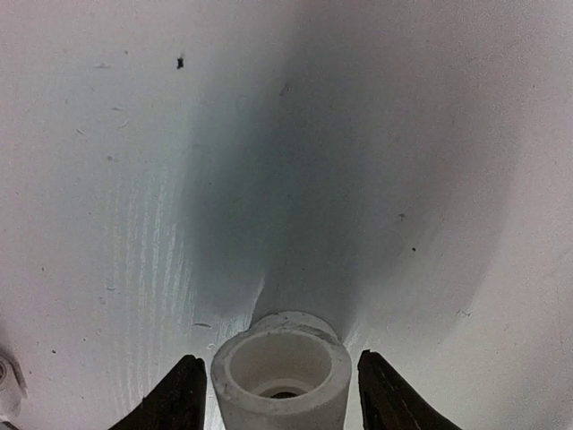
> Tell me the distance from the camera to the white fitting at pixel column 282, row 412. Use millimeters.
60 millimeters
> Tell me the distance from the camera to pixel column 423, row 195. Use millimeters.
96 millimeters
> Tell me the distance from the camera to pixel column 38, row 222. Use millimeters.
111 millimeters
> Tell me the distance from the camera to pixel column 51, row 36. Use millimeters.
88 millimeters
